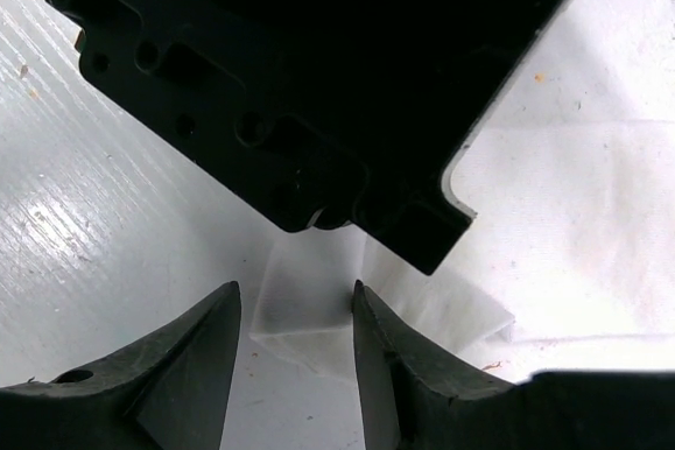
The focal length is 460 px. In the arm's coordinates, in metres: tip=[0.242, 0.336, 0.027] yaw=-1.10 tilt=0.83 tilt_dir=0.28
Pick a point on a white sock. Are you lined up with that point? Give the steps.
White sock: pixel (304, 309)
Where the gripper would land, going straight down: (287, 286)
Offset right in the image ≈ 0.007 m
Offset up in the image ≈ -0.009 m
Image right, in the arm's axes = (cos(yaw), sin(yaw)) = (cos(-1.10), sin(-1.10)) = (0.454, -0.891)
Image up, in the arm's axes = (-sin(yaw), cos(yaw)) = (0.891, 0.454)
Move = offset right × image right + offset up × image up = 0.007 × (0.454, -0.891) + (-0.009) × (0.891, 0.454) = (-0.005, -0.010) m
New position = tip + move = (0.242, 0.336) + (-0.005, -0.010) = (0.237, 0.326) m
Length of the move = √((-0.005)² + (-0.010)²) = 0.011 m
Lined up (within 0.02 m)? 0.011 < 0.02, so yes
